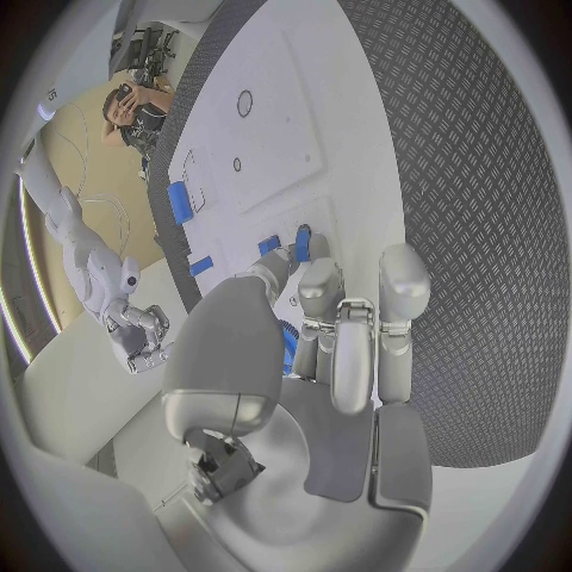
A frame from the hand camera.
Q: So how far away from us is the spot at pixel (359, 200) in this picture in millimeters? Roughly is fine.
A: 109
Q: Tell me the distance between the camera and the spot at pixel (218, 204). In millimeters, please. Roughly is fine.
A: 203
Q: Farther one, the spot at pixel (254, 119) or the spot at pixel (198, 200)?
A: spot at pixel (198, 200)
